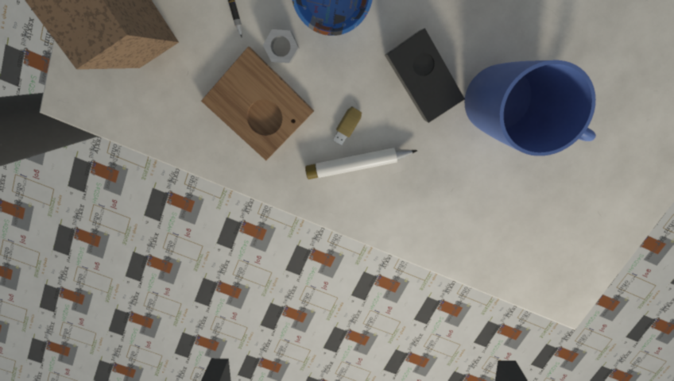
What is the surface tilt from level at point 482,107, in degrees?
approx. 89°
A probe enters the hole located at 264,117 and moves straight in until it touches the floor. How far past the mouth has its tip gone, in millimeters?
approx. 8 mm
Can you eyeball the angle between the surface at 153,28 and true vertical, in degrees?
approx. 0°
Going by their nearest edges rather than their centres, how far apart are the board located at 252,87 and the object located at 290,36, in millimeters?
approx. 7 mm
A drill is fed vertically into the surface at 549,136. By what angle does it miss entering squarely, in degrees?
approx. 89°
